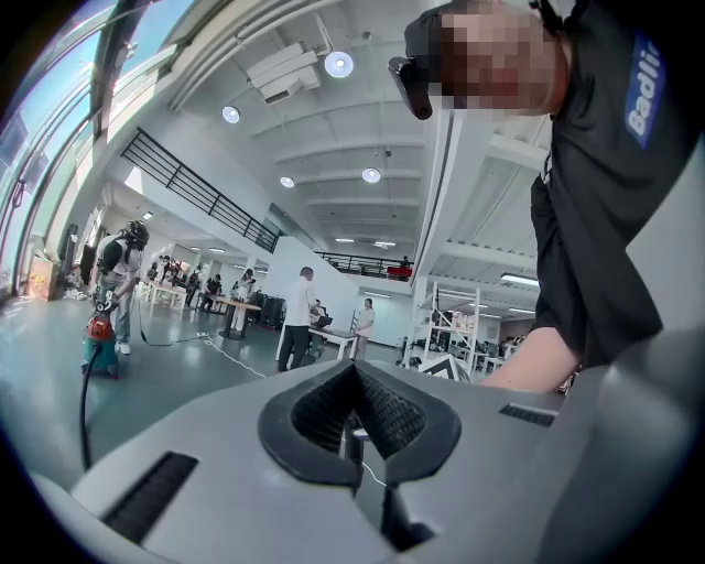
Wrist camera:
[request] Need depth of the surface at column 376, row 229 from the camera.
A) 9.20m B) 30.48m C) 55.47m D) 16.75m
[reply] A)
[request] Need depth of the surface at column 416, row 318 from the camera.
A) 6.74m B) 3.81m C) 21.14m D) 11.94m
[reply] B)
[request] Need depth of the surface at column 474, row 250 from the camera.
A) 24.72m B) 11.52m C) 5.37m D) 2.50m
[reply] D)
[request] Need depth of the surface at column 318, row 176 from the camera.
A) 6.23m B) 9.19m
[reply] A)
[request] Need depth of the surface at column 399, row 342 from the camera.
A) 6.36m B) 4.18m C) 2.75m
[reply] A)
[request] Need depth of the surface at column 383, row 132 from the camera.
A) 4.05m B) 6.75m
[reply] A)
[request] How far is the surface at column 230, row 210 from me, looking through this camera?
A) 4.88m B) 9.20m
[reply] A)
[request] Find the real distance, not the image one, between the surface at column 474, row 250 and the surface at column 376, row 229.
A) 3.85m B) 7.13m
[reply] B)
